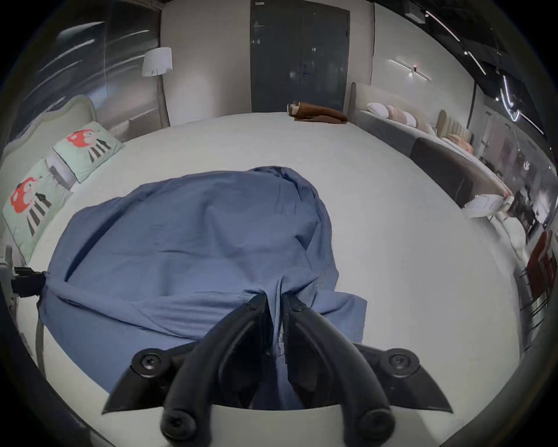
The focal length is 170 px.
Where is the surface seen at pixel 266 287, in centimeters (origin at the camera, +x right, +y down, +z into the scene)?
(-1.0, 5.0, 12.4)

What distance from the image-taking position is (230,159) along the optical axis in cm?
34.5

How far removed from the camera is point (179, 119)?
6.396 feet

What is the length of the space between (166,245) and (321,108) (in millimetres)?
824

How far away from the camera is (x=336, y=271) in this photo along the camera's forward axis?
5.76 inches

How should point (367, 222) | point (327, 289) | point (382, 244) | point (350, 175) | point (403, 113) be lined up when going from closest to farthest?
point (327, 289), point (382, 244), point (367, 222), point (350, 175), point (403, 113)

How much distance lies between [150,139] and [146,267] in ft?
3.07

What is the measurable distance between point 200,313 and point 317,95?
112.99 inches

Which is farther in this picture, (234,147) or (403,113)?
(403,113)

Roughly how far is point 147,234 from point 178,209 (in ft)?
0.17

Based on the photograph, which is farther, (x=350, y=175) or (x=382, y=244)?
(x=350, y=175)

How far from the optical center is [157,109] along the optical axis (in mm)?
1568

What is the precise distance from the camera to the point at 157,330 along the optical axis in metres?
0.10

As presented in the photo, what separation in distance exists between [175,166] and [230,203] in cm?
27.0

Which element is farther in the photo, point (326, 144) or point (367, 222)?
point (326, 144)

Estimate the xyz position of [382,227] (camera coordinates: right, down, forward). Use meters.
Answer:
(0.146, 0.004, 0.205)

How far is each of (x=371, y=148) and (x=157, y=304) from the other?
24.66 inches

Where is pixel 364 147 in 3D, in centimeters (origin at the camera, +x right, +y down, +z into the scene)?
(27.5, -24.6, 44.8)

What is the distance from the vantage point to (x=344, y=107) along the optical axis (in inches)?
84.38

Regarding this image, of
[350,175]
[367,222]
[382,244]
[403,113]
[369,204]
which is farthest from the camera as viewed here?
[403,113]

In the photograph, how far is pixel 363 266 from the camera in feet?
0.54

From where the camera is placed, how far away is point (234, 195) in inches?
7.97

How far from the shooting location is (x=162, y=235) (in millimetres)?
162
